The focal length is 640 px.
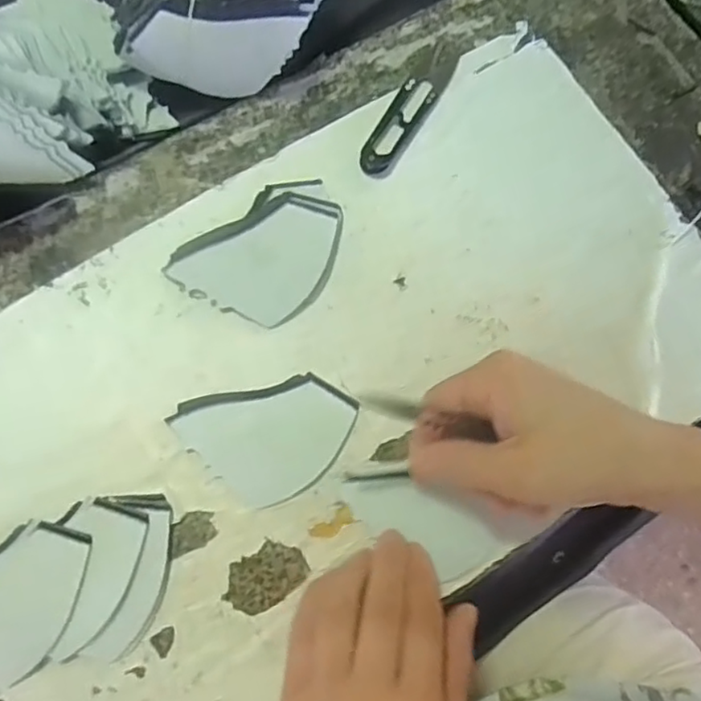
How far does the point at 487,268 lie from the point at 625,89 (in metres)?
0.157

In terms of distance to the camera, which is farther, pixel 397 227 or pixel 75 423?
pixel 397 227

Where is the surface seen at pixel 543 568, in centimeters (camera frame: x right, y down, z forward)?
(13.9, 15.7, 45.6)

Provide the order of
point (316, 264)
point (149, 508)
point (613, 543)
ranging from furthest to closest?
point (613, 543)
point (316, 264)
point (149, 508)

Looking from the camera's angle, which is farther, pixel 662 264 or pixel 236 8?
pixel 662 264

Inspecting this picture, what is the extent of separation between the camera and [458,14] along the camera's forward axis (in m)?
0.413

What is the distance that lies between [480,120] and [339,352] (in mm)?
173

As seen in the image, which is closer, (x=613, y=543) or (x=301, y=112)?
(x=301, y=112)

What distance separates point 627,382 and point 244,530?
22.3cm

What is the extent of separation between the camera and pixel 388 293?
0.361 m

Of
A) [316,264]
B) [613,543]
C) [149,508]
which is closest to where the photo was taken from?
[149,508]

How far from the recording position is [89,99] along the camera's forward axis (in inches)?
14.10

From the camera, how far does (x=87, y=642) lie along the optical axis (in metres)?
0.303

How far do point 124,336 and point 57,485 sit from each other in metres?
0.083

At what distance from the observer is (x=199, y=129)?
38.1 centimetres

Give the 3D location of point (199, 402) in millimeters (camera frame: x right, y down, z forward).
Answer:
(-80, 28, 338)

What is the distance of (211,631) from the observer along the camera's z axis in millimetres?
313

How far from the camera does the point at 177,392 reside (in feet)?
1.113

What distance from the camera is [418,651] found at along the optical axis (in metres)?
0.279

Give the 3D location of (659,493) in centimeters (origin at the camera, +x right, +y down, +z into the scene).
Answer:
(13.2, 6.1, 27.1)

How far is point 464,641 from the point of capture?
307mm

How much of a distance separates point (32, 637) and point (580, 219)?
0.371 meters

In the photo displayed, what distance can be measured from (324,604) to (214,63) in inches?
11.49
